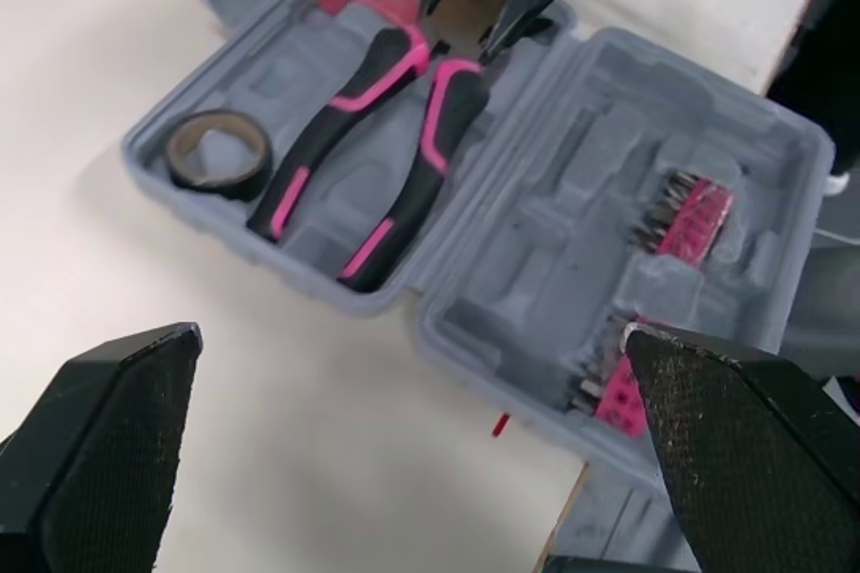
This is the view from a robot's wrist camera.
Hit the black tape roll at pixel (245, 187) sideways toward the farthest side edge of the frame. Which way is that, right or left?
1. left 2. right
2. right
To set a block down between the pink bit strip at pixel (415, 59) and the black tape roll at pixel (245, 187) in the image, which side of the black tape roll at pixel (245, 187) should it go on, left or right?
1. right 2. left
1. right
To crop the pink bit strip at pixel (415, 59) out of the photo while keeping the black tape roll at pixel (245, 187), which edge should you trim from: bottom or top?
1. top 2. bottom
1. top
